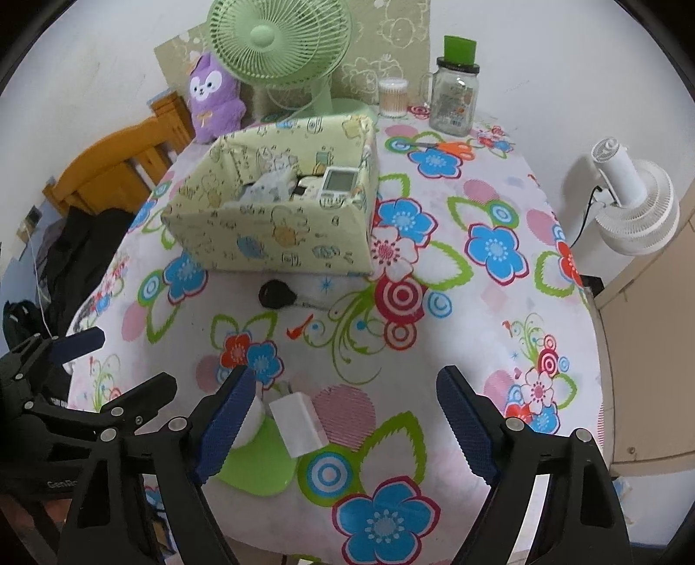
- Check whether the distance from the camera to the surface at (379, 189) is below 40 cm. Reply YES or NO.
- YES
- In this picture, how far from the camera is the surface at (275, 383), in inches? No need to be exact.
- Maybe 9 in.
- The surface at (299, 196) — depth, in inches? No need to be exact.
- Around 12 in.
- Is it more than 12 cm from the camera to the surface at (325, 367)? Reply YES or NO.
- YES
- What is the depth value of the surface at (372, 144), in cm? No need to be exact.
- About 23 cm.
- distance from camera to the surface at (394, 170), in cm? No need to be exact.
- 34 cm from the camera.
